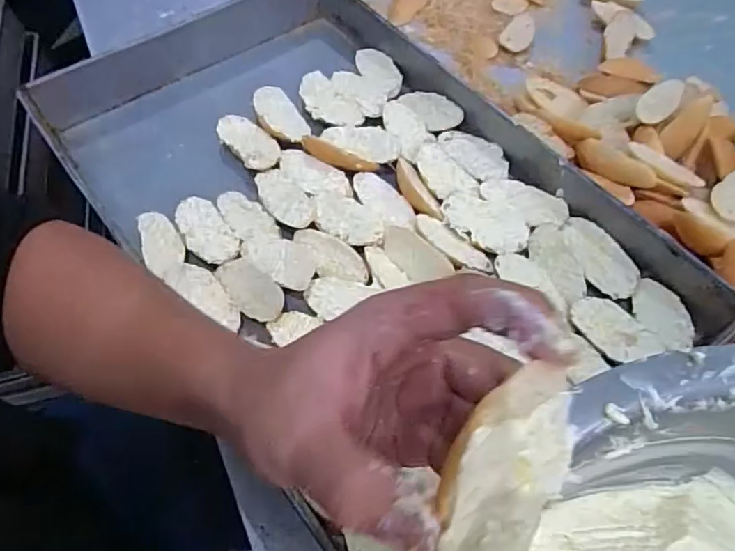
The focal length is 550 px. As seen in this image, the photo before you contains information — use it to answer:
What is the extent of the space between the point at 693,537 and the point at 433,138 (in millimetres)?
420

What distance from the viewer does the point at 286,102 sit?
0.62m

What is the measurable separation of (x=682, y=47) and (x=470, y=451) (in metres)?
0.73

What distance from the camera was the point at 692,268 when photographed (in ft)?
1.45

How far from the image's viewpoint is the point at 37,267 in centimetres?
29.2

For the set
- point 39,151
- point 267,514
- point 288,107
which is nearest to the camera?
point 267,514

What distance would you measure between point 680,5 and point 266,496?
766 millimetres

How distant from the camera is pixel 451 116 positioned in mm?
587

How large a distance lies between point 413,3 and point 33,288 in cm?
60.8

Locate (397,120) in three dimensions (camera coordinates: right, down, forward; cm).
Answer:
(3.3, -16.6, 59.7)

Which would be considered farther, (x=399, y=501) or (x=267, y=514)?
(x=267, y=514)

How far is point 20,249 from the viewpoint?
0.29 m

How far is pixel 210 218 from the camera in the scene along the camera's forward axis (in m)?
0.54

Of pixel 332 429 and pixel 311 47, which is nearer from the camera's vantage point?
pixel 332 429

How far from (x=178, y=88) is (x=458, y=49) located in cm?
33.4

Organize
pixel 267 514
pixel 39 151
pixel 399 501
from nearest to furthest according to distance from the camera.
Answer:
pixel 399 501
pixel 267 514
pixel 39 151

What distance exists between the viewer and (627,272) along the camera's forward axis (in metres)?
0.48

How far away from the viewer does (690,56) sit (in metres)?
0.67

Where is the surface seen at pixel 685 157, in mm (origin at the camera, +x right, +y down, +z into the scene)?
(312, -116, 528)

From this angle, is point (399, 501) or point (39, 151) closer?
point (399, 501)

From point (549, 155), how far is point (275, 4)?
38.5 cm

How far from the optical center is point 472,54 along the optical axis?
2.197 feet

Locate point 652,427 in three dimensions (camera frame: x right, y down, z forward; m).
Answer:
(0.159, 0.085, 0.300)
